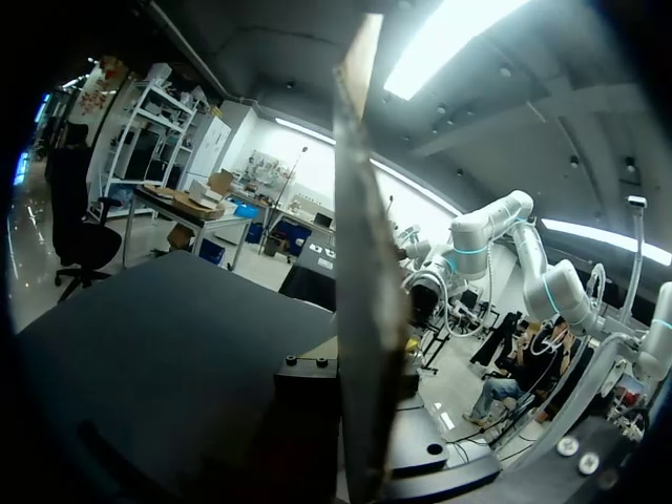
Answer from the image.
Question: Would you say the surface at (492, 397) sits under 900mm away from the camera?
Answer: no

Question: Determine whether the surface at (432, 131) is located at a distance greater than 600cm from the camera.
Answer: no

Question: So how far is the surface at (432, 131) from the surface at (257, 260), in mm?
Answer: 3629mm

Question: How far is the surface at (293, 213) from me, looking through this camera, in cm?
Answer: 420.5cm

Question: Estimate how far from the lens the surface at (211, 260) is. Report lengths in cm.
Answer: 187.2cm

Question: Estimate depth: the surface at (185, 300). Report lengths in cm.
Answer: 41.5cm

